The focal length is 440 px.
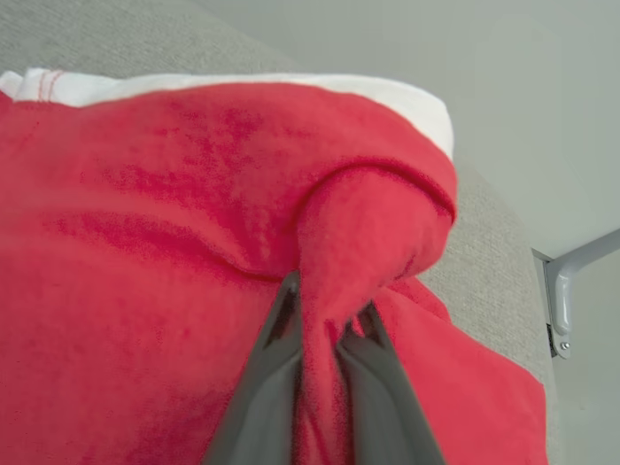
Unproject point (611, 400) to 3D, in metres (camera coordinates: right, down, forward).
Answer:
(0.716, 0.400, 1.020)

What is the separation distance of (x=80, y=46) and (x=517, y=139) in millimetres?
613

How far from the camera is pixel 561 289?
81.8cm

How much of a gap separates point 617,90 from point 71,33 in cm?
62.6

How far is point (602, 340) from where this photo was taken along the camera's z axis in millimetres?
1089

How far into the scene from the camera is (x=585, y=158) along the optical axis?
2.148 ft

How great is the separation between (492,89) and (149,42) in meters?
0.501

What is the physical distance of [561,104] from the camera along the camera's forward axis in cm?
59.1

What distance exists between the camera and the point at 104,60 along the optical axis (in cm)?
20.5

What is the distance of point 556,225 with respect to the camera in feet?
2.549

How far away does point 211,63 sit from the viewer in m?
0.241

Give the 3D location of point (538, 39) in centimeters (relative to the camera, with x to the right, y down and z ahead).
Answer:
(27.5, -23.3, 53.1)

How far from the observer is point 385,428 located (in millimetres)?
63

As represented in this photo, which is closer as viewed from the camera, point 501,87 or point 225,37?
point 225,37

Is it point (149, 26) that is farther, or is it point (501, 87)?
point (501, 87)

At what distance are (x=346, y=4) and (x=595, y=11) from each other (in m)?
0.283

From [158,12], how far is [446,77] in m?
0.449

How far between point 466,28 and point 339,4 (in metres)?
0.157

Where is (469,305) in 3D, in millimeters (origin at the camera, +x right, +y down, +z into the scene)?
(96, 44, 262)

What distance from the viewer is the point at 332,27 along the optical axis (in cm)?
56.7
